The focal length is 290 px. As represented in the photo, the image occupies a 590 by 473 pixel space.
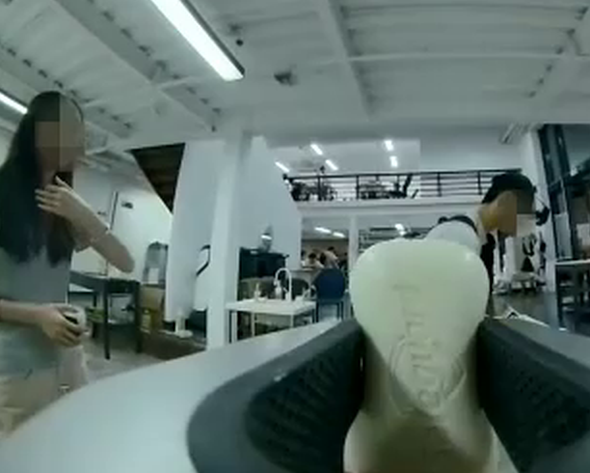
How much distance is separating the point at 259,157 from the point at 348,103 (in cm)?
140.5

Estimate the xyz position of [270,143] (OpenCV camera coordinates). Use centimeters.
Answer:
(-35.8, -119.7, 389.7)

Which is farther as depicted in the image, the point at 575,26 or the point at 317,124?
the point at 317,124

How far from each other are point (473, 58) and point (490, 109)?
0.813 m

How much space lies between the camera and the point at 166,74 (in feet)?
9.128

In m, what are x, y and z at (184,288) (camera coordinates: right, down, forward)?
(-1.445, 0.680, 4.067)

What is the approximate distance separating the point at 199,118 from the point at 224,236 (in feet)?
4.418

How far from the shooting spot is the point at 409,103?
2.566 metres

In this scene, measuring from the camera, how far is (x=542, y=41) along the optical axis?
51.05 inches

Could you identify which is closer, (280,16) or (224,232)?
(280,16)

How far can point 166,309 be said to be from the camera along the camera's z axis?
394.6 centimetres

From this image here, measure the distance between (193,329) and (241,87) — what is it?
2.954 meters

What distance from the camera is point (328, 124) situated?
121.09 inches

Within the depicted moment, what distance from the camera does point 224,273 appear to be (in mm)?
3404

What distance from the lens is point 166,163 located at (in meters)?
4.642

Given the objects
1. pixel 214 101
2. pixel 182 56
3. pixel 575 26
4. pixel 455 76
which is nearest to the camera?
pixel 575 26

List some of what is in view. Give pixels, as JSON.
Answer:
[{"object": "soap", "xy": [421, 358]}]

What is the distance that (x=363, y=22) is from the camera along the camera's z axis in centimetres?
174.8
